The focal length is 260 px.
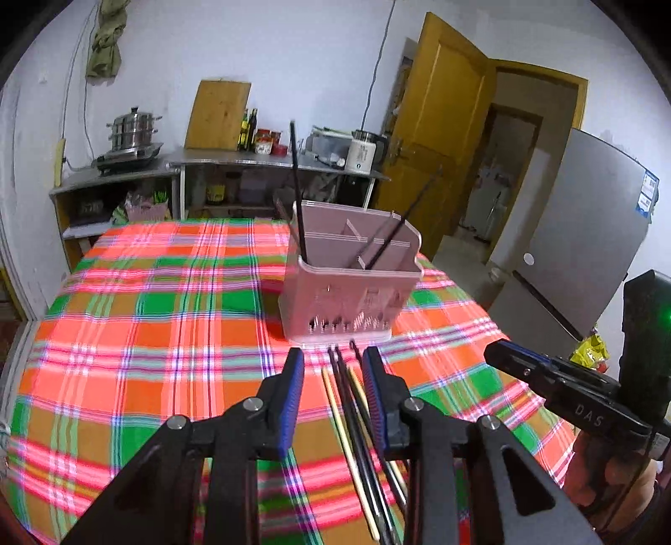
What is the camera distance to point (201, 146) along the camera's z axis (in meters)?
1.182

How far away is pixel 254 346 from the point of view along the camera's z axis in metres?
0.276

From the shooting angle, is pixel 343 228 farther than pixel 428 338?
No

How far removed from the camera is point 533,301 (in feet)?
2.854

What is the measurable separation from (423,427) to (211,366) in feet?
0.769

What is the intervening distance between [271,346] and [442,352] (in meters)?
0.233

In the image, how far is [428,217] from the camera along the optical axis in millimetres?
1832

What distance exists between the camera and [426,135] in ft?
4.486

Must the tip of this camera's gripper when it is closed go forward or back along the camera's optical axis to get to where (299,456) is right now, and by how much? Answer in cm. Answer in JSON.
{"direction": "forward", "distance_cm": 6.1}

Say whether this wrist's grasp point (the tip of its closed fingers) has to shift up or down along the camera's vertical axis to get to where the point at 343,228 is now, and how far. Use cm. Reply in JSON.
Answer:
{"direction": "up", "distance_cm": 11.0}

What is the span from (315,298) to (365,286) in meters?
0.053

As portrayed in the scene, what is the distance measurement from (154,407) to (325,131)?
4.964ft

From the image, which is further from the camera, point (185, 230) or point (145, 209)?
point (145, 209)

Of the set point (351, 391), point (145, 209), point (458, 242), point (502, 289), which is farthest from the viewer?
point (458, 242)

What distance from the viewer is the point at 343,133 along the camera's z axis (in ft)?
4.308

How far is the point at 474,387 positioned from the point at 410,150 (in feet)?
4.970

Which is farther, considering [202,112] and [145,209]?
[202,112]

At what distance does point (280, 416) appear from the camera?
0.074 m

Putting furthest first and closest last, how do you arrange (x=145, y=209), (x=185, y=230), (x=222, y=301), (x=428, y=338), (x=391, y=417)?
(x=145, y=209) → (x=185, y=230) → (x=428, y=338) → (x=222, y=301) → (x=391, y=417)

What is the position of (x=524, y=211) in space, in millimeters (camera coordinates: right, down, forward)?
(2112, -837, 2159)

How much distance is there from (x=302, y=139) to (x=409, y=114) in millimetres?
691

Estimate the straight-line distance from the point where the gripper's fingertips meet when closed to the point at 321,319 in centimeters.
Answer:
15.5

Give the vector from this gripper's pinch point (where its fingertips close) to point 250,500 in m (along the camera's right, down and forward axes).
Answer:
(-0.018, 0.014, -0.089)

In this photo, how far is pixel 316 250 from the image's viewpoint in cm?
27.2

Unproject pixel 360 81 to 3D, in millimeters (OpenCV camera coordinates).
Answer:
(194, -1379, 1311)

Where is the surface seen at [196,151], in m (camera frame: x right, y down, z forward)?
(-0.734, -0.746, 1.121)

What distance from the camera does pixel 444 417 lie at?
2.72 inches
